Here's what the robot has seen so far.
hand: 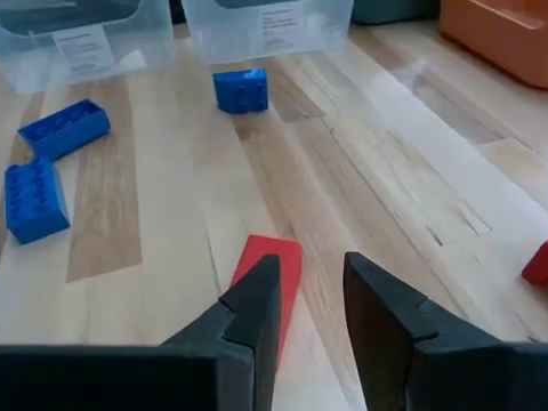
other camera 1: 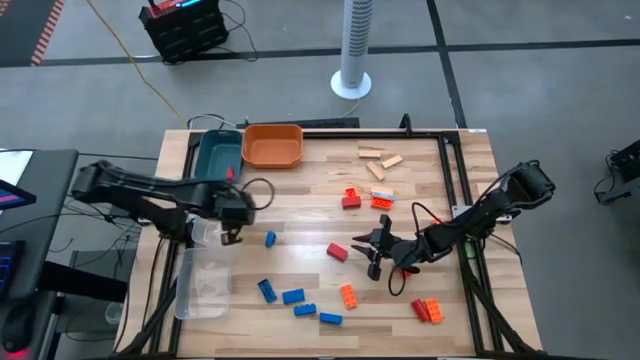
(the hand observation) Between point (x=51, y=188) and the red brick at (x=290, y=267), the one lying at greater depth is point (x=51, y=188).
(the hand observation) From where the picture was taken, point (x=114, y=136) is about three hundred thirty-one millimetres away.
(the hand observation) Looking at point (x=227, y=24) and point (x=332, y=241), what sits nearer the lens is point (x=332, y=241).
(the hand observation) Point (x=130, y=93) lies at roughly three hundred eighty-five millimetres from the camera.
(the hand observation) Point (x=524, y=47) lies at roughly three hundred thirty-eight millimetres from the camera.
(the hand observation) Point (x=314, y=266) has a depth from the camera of two hundred twenty-four millimetres.
